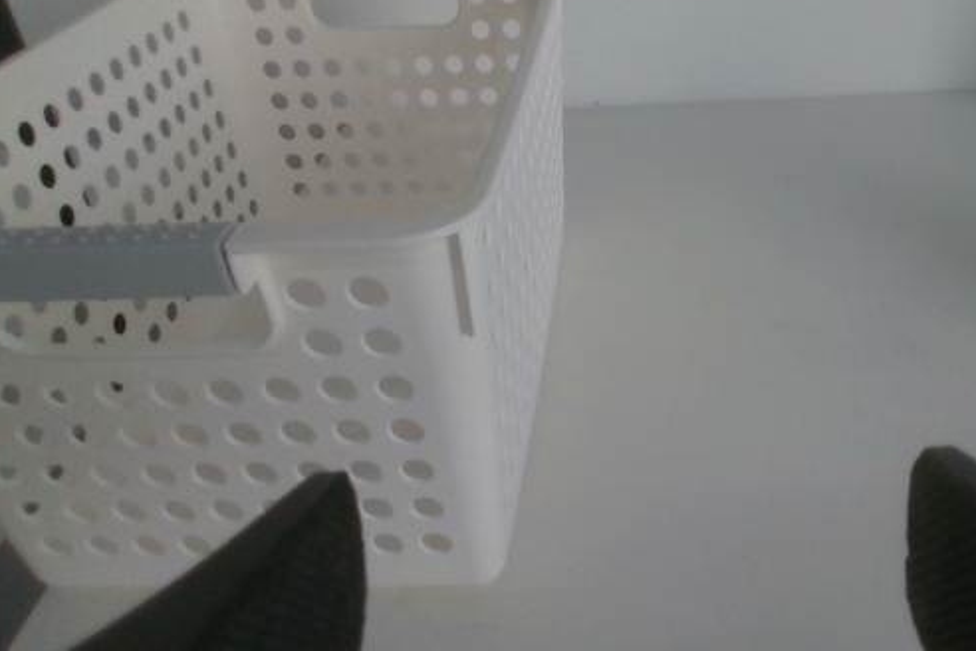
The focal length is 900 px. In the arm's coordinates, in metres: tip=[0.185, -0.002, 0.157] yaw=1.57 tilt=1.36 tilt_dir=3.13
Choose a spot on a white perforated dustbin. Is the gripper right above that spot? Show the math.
White perforated dustbin: pixel (278, 276)
Where the gripper would land: below the picture
Gap right in the picture ~ -0.082 m
Gap up in the picture ~ 0.097 m
Picture right, in the arm's axes = (cos(yaw), sin(yaw)) = (cos(1.57), sin(1.57)) = (0.001, 1.000)
Picture up, in the arm's axes = (-sin(yaw), cos(yaw)) = (-1.000, 0.001)
Move = gap right * picture right + gap up * picture up = -0.082 * (0.001, 1.000) + 0.097 * (-1.000, 0.001) = (-0.097, -0.082) m
Target = tip + move = (0.185, -0.002) + (-0.097, -0.082) = (0.088, -0.084) m
Length of the move = sqrt((-0.097)**2 + (-0.082)**2) = 0.127 m
Lined up (within 0.02 m)? 0.127 >= 0.02, so no
